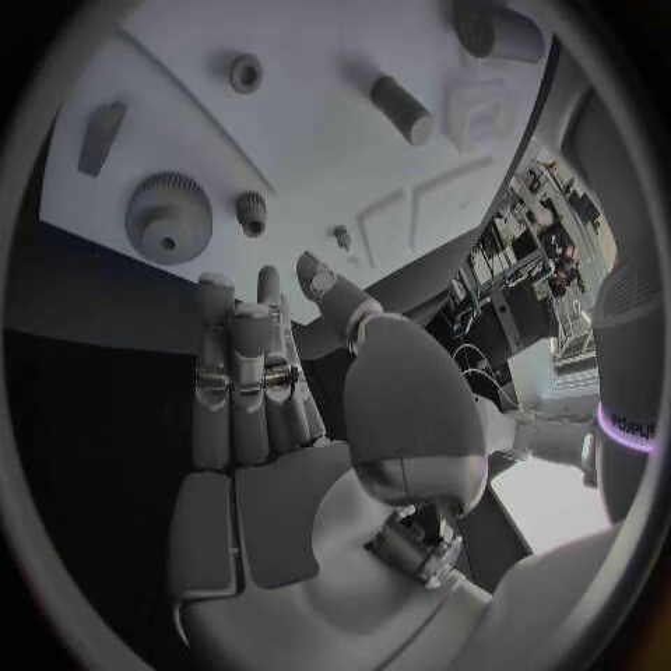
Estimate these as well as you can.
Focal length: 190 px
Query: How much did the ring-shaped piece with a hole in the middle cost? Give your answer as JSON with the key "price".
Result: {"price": "can't tell from the photo"}
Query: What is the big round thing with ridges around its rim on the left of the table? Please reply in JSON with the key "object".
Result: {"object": "large gear"}
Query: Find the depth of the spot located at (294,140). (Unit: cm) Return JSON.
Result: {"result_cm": 8.3}
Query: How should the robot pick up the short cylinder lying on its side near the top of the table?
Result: Grip it gently across its sides so that it doesn't roll away.
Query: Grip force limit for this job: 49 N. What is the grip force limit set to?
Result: 49 N
